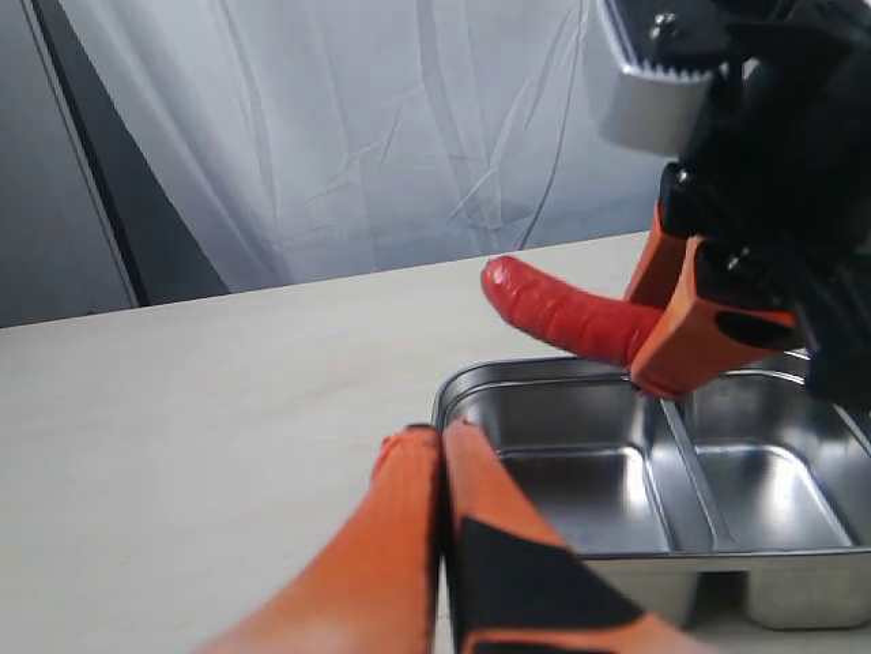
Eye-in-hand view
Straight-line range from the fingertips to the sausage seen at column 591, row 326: 12.8 centimetres.
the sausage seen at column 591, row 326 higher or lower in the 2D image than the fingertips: Higher.
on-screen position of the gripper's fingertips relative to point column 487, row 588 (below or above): Above.
